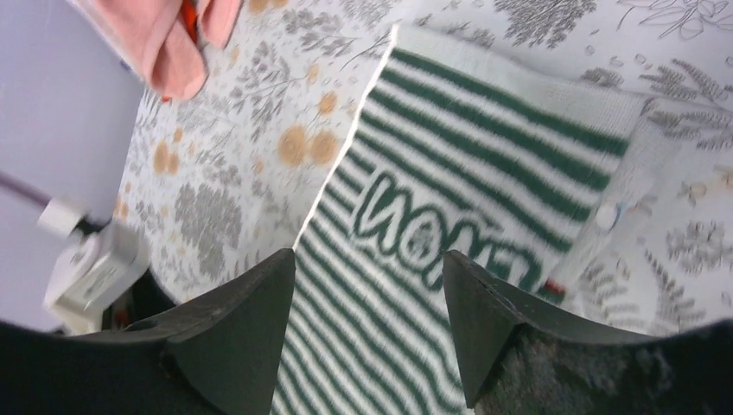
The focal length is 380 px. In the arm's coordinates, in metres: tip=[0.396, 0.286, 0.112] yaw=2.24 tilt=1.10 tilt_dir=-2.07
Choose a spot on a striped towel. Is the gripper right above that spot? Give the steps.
Striped towel: at (484, 149)
Where the gripper would land: (476, 251)
Gap right in the image ≈ 0.008 m
Gap up in the image ≈ 0.064 m
Image right, in the arm's axes = (cos(yaw), sin(yaw)) = (cos(2.24), sin(2.24)) = (-0.620, 0.784)
Image up, in the arm's axes = (-sin(yaw), cos(yaw)) = (-0.784, -0.620)
Move = gap right × image right + gap up × image up = 0.008 × (-0.620, 0.784) + 0.064 × (-0.784, -0.620) = (-0.055, -0.033) m
Target = tip + move = (0.396, 0.286) + (-0.055, -0.033) = (0.341, 0.253) m
Distance to move = √((-0.055)² + (-0.033)²) = 0.064 m
Lined up (within 0.02 m)? 0.064 ≥ 0.02, so no
